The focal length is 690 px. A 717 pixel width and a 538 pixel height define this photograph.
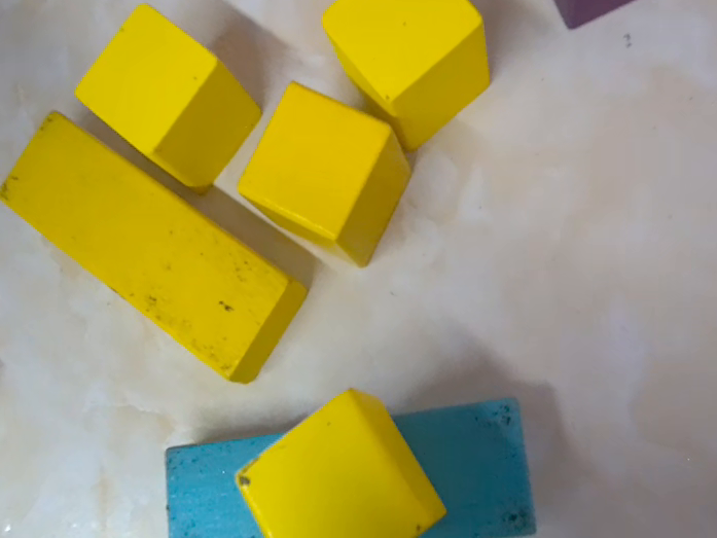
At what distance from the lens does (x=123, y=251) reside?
0.636ft

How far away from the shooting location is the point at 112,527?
193mm

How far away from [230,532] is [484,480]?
6.4 cm

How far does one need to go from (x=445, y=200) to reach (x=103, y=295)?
0.10 m

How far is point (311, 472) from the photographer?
139 millimetres

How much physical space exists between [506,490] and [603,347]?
0.143 ft

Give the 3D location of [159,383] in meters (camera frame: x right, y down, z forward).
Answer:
(-0.056, 0.031, 0.199)

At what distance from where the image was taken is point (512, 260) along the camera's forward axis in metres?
0.18

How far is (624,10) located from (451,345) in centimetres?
9.8

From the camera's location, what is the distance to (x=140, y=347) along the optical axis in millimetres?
203

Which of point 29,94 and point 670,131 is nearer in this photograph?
point 670,131

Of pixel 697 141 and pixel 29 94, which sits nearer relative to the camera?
pixel 697 141

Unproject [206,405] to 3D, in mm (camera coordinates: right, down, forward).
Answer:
(-42, 36, 194)

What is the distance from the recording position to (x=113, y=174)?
0.655 ft

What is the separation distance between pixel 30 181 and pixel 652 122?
0.571 ft

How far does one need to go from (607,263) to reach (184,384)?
4.72 inches

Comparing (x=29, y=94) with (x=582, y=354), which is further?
(x=29, y=94)

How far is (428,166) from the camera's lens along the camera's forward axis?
0.636ft

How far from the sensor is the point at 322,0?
0.701 feet

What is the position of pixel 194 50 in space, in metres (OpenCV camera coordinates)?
(-0.041, -0.052, 0.184)

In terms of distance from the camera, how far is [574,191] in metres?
0.18
